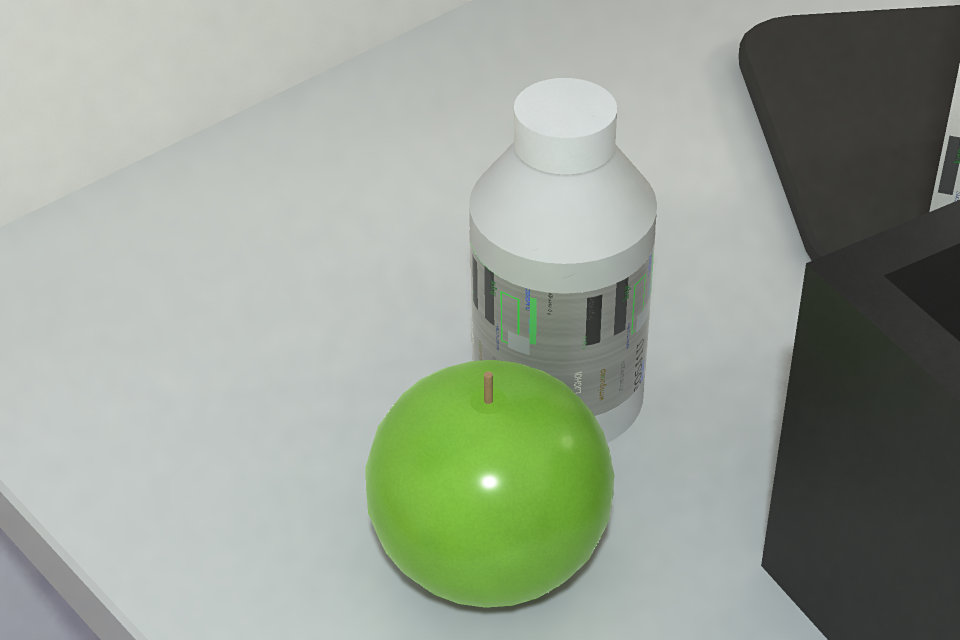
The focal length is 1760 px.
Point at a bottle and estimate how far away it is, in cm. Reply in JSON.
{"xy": [566, 251], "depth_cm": 51.2}
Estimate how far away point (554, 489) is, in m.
0.481
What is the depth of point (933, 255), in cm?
45.2
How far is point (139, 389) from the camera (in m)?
0.590
